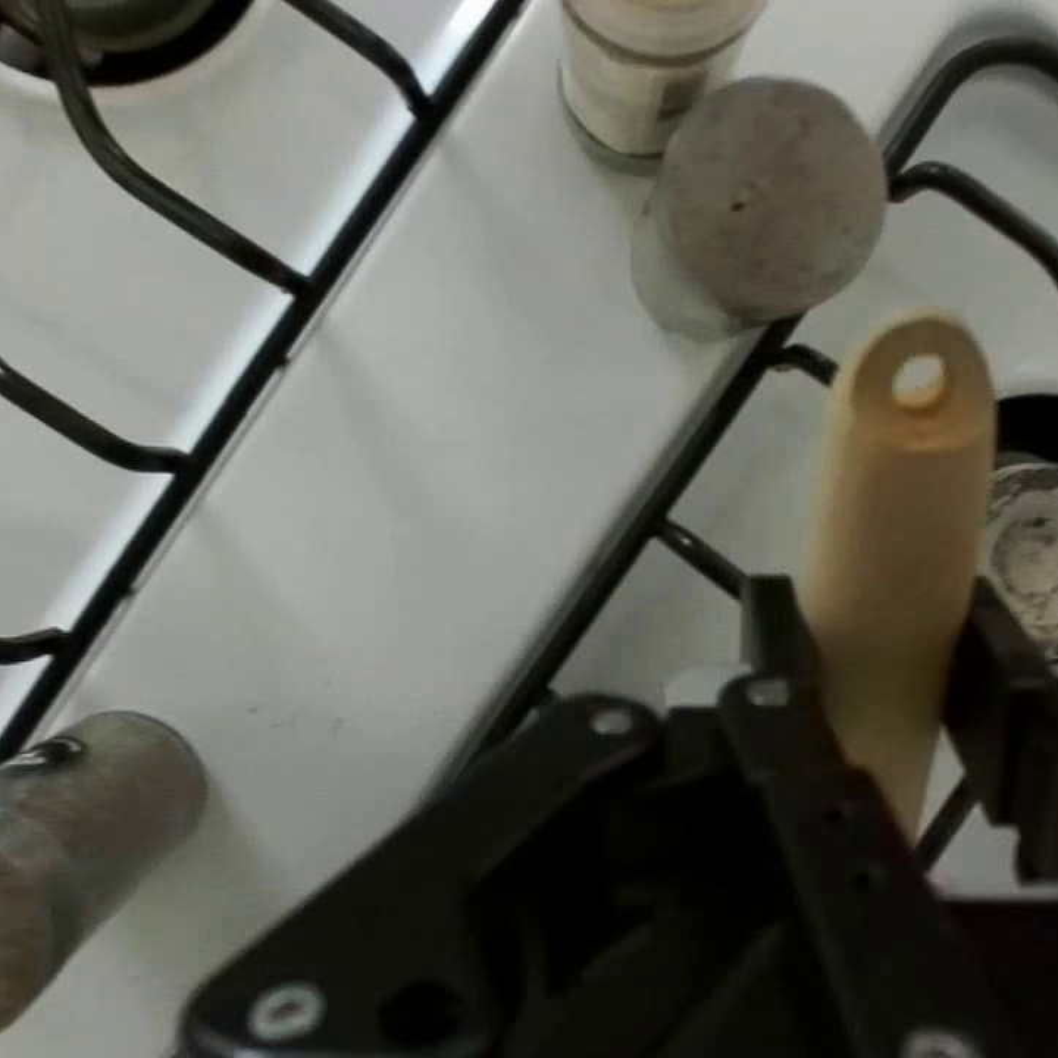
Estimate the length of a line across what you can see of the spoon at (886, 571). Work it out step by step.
Physical span ~ 2.3 cm
Edges: (808, 559), (974, 586)
Span in the image = sqrt((974 - 808)**2 + (586 - 559)**2) = 168 px
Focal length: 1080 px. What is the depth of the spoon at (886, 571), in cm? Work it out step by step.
Depth = focal length * physical span / span in the image = 1080 * 2.3 / 168 = 14.8 cm
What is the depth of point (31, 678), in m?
0.294
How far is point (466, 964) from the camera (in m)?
0.090
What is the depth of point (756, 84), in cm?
20.3
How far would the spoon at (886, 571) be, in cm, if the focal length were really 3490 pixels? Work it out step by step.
Depth = focal length * physical span / span in the image = 3490 * 2.3 / 168 = 47.8 cm
